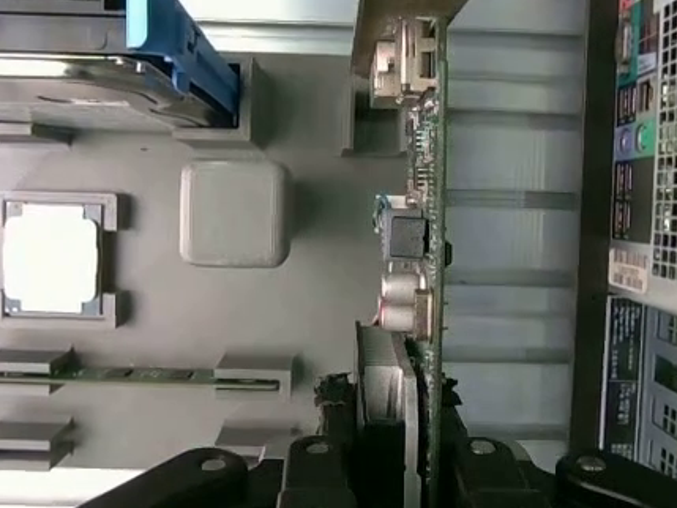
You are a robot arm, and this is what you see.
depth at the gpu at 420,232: 13.0 centimeters
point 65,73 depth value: 15.9 centimeters
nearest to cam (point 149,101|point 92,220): Point 149,101
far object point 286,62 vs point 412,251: Point 286,62
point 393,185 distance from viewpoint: 30.5 centimeters
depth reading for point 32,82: 16.7 centimeters
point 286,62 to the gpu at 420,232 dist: 19.6 centimeters
